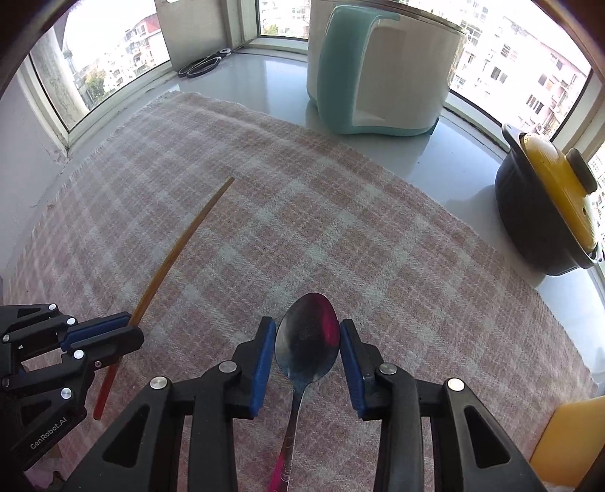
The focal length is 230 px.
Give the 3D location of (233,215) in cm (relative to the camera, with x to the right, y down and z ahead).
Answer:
(-5.5, -3.7, 17.1)

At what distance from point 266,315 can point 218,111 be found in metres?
0.25

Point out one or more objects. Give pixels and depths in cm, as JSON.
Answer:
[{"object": "metal spoon", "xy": [307, 344], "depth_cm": 10.9}, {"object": "chopstick", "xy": [182, 242], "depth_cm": 15.8}]

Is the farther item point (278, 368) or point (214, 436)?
point (278, 368)

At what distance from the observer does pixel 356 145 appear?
0.21 metres

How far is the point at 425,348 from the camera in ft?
0.44

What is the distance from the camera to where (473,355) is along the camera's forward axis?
0.13m

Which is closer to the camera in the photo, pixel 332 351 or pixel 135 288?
pixel 332 351

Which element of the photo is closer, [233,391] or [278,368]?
[233,391]

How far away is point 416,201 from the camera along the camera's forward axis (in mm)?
179

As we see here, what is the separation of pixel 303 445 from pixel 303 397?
0.112 feet

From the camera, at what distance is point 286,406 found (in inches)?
4.81

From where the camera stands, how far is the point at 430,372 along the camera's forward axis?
0.13 metres

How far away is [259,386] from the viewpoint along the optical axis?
74mm

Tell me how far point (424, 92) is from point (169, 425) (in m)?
0.29

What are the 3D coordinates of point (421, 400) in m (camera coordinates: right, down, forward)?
(0.040, 0.047, 0.062)

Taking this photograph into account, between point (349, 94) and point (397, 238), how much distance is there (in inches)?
4.64

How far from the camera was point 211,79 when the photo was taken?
0.944 ft
